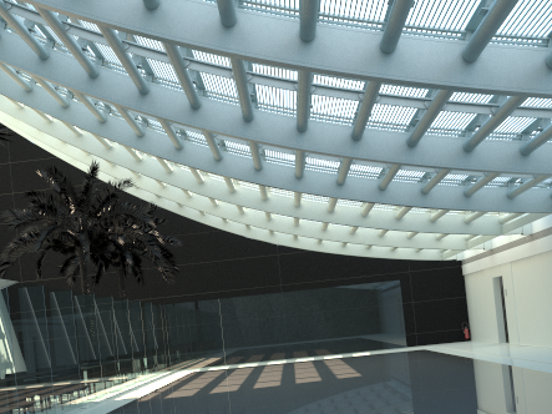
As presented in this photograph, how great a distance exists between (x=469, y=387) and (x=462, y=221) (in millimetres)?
12525

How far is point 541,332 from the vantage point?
103 feet

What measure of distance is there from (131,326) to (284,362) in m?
9.67

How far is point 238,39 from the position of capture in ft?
43.5

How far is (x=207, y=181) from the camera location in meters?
31.5

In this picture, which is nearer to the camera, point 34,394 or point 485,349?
point 34,394

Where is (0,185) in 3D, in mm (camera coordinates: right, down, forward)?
(-11356, -908, 44406)

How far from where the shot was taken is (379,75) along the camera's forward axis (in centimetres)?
1319

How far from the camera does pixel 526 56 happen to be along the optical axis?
13.2m

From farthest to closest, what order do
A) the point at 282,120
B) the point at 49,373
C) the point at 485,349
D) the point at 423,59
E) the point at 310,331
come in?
the point at 310,331 > the point at 485,349 > the point at 49,373 > the point at 282,120 > the point at 423,59

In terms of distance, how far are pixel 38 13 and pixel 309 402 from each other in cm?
810

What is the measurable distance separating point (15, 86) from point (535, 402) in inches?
604

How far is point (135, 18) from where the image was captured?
13.3m

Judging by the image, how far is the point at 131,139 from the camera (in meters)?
25.5

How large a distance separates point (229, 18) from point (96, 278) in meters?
30.9

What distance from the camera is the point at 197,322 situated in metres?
42.4

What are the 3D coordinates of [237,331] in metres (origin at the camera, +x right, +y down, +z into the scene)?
(-1.51, 4.86, 42.32)

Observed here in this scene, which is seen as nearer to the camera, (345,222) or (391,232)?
(345,222)

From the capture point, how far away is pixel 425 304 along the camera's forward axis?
143 ft

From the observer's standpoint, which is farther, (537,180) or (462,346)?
(462,346)

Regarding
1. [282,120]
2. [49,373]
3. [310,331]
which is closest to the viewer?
[282,120]

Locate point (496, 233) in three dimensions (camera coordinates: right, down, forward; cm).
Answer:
(617, 80, 3121)

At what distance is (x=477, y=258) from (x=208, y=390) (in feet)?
54.9
